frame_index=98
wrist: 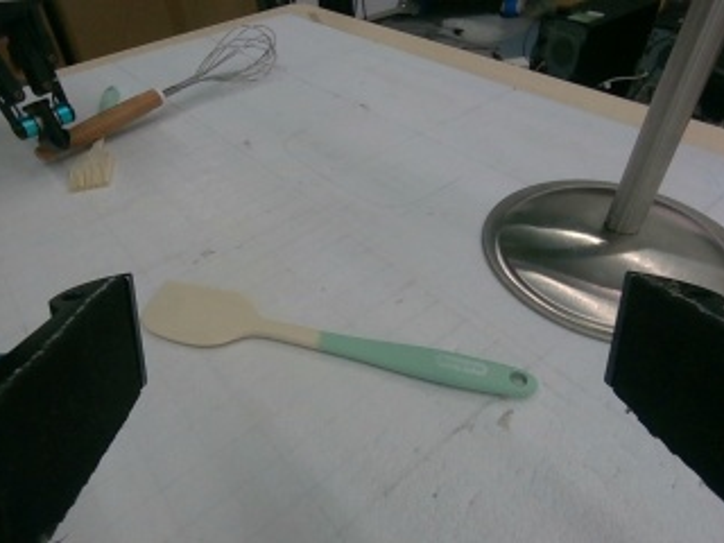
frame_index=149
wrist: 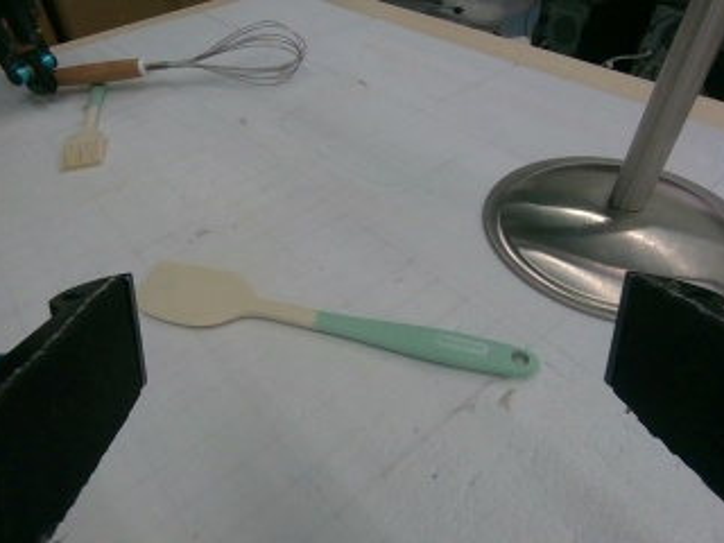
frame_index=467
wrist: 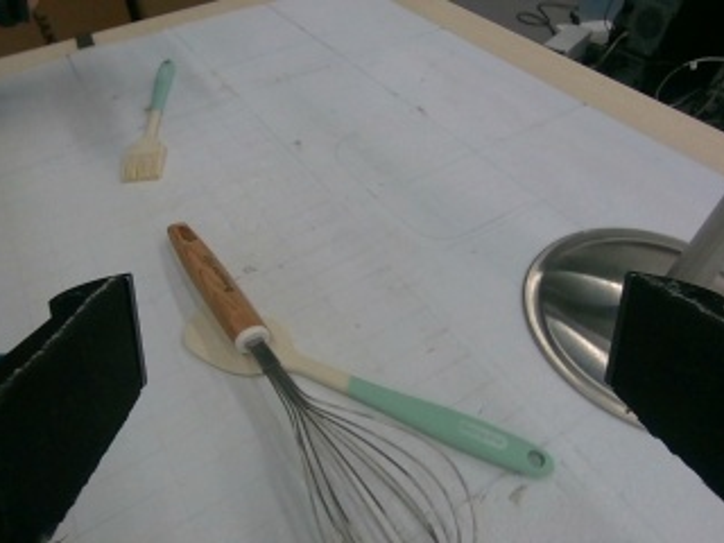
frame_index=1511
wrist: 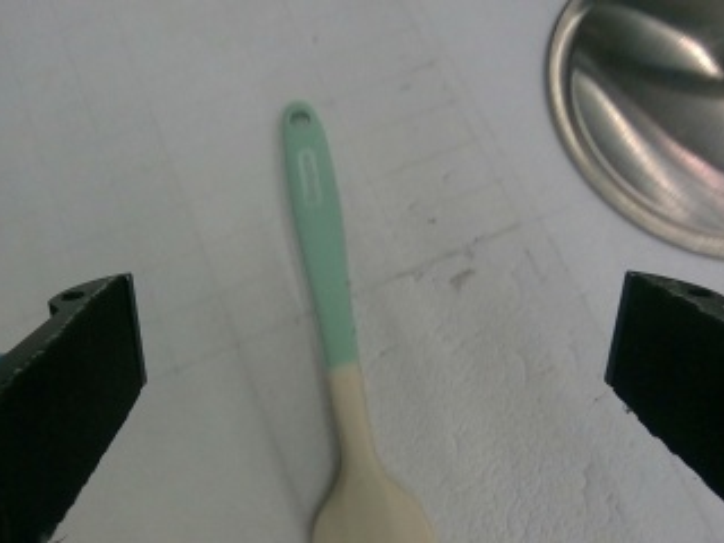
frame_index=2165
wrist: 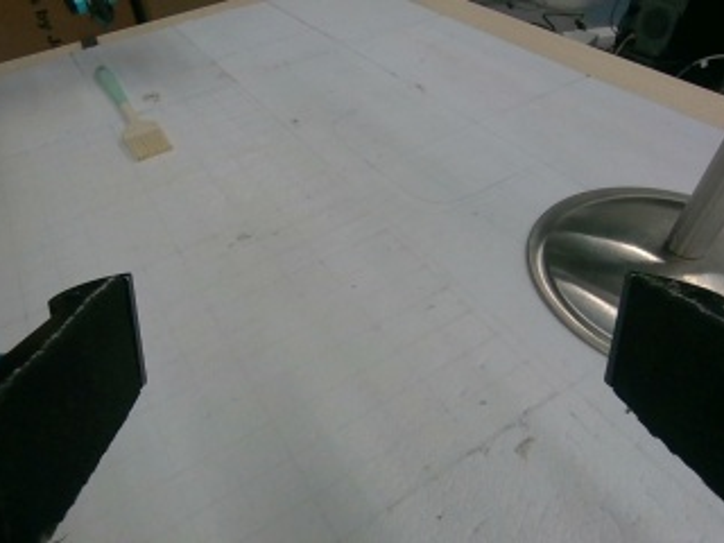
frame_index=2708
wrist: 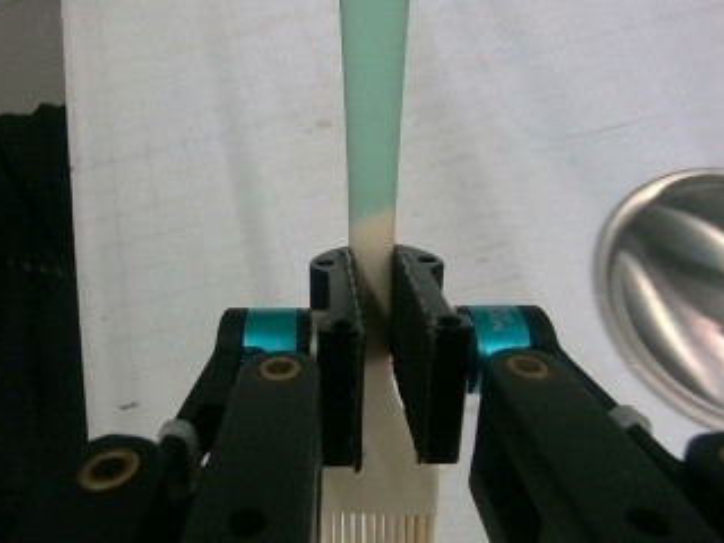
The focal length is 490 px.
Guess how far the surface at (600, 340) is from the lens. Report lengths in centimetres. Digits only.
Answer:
26.1
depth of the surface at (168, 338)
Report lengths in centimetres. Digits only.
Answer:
25.9
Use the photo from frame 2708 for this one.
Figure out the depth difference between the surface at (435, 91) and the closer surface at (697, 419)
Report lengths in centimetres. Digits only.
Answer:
7.2
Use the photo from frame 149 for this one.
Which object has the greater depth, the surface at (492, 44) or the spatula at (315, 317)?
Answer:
surface at (492, 44)
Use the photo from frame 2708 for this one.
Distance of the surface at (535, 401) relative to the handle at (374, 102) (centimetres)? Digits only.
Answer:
5.7
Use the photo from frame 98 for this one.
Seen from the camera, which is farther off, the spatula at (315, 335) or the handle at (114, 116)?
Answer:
handle
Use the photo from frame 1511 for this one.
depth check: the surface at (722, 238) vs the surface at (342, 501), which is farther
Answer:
surface at (722, 238)
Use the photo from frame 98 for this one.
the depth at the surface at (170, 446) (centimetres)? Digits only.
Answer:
21.4
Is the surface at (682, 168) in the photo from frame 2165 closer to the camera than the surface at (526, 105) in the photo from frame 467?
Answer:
yes
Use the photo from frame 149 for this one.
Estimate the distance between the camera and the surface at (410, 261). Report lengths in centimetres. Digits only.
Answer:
28.3
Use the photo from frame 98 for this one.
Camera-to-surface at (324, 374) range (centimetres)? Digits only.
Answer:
24.2
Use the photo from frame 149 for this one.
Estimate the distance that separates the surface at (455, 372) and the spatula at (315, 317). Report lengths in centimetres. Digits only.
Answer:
7.3
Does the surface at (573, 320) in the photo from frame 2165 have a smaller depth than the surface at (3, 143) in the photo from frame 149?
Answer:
yes
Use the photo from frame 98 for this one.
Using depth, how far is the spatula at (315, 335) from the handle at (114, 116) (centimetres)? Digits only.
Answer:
30.5
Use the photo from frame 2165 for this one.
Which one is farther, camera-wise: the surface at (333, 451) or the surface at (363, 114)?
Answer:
surface at (363, 114)
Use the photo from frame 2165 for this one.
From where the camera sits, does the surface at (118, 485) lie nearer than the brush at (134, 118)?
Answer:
yes
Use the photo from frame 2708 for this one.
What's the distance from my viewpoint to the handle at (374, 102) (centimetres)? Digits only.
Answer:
8.9
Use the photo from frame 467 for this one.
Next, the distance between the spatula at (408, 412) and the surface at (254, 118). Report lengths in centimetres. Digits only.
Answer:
31.0
